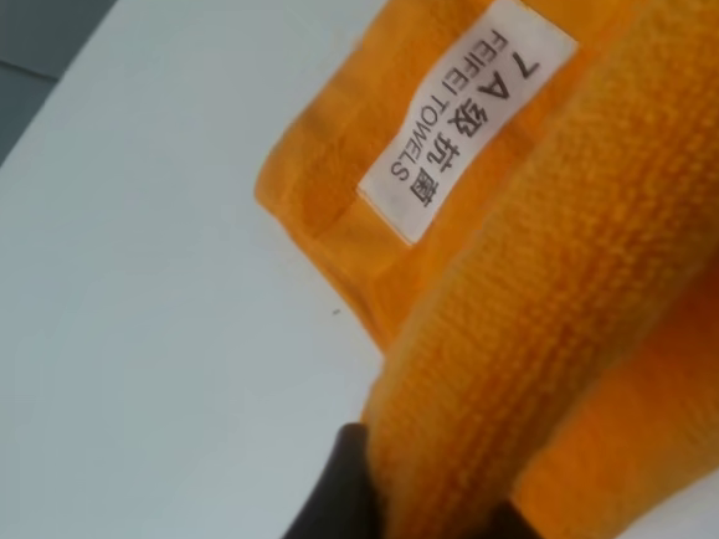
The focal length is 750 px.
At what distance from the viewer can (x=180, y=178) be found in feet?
0.997

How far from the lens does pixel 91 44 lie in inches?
13.16

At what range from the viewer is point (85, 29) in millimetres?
460

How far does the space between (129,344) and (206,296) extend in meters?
0.045

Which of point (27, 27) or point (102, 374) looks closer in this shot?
point (102, 374)

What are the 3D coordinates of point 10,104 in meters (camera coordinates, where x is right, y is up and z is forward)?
(-0.219, 0.103, 0.479)

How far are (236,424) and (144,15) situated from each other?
0.571 ft

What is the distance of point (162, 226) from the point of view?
30.7 cm

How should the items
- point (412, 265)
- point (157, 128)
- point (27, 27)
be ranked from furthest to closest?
point (27, 27), point (157, 128), point (412, 265)

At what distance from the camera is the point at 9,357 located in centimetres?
34.9

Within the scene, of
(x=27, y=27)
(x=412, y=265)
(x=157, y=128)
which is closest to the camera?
(x=412, y=265)

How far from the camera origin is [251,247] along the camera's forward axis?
0.932 ft

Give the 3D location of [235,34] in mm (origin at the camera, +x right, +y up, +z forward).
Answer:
(-48, 91, 294)

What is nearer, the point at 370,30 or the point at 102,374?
the point at 370,30

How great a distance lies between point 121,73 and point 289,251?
0.118 metres

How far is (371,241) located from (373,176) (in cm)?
2.2

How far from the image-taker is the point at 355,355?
25.9 centimetres

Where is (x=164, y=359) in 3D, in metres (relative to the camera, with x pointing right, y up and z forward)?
(-0.078, -0.036, 0.302)

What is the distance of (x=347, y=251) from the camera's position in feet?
0.825

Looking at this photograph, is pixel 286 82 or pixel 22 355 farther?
pixel 22 355

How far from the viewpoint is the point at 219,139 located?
29.5 centimetres

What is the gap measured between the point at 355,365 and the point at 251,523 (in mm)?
72

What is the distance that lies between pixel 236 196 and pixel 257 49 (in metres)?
0.057
